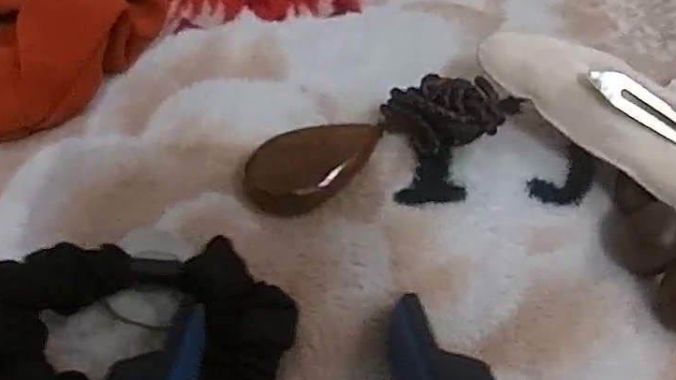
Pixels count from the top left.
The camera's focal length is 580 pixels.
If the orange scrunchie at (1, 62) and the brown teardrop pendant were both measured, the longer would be the orange scrunchie.
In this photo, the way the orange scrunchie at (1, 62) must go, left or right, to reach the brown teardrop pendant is right.
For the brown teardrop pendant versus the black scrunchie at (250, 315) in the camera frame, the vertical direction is up.
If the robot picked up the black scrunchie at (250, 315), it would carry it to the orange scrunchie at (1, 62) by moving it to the left in the frame.
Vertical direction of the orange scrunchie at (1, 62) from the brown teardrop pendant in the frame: up
